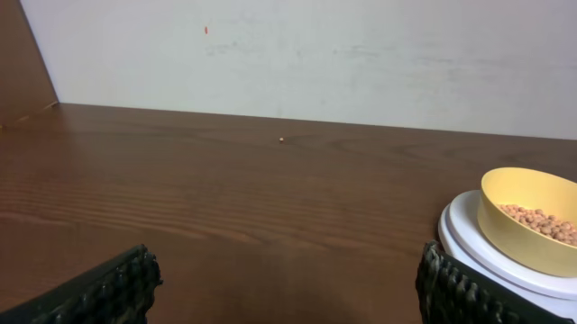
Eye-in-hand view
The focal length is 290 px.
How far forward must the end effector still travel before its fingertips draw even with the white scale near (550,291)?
0.102 metres ahead.
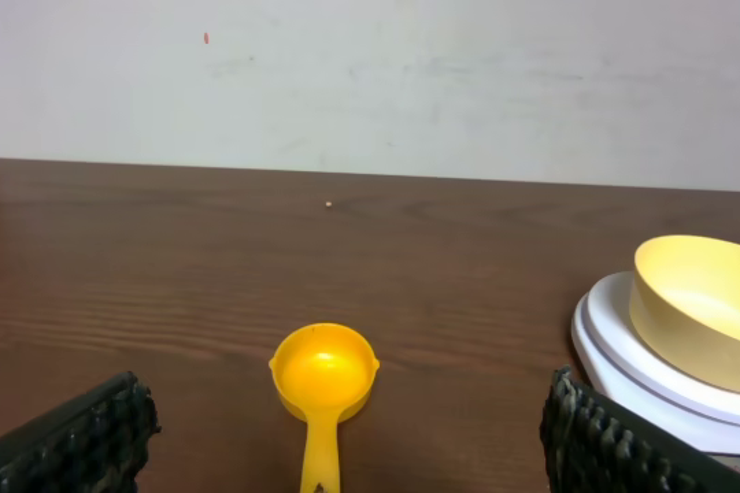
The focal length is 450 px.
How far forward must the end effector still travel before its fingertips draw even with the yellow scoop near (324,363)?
0.164 metres ahead.
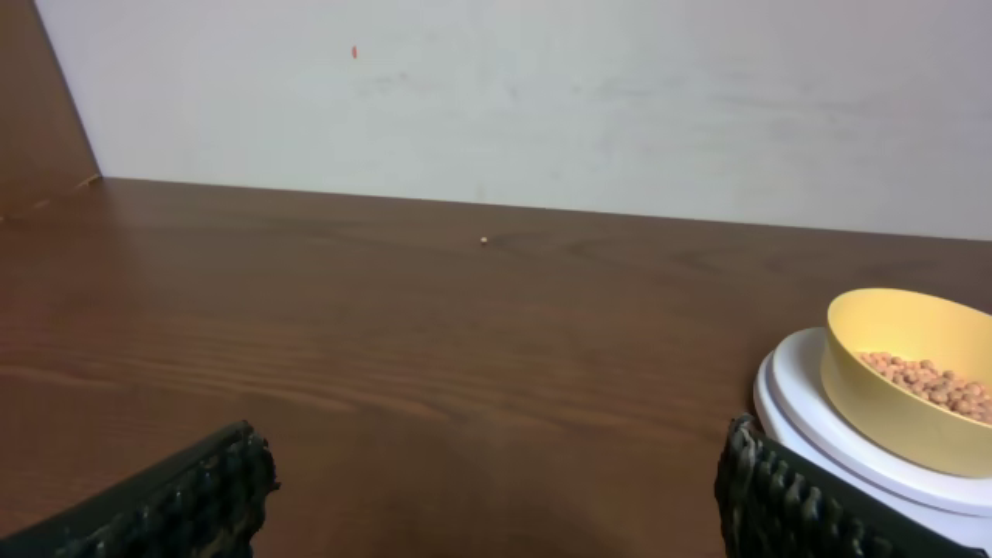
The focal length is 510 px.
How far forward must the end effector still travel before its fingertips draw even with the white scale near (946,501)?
0.102 metres ahead.
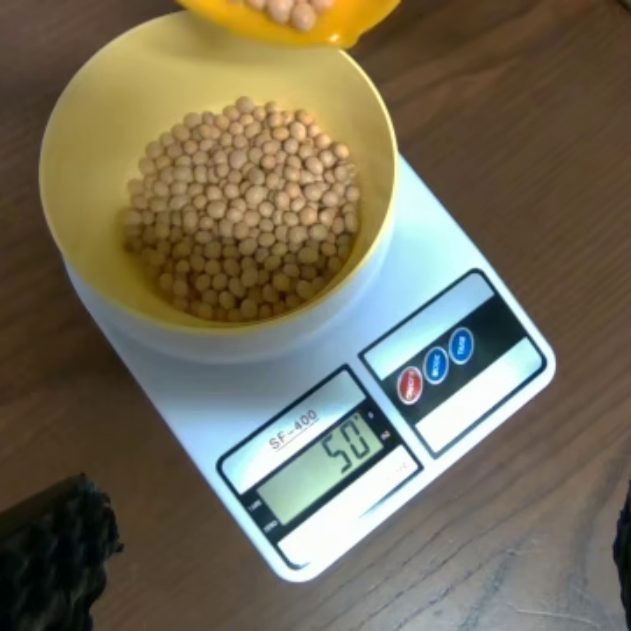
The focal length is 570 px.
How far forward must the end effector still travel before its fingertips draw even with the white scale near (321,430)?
0.120 metres ahead.
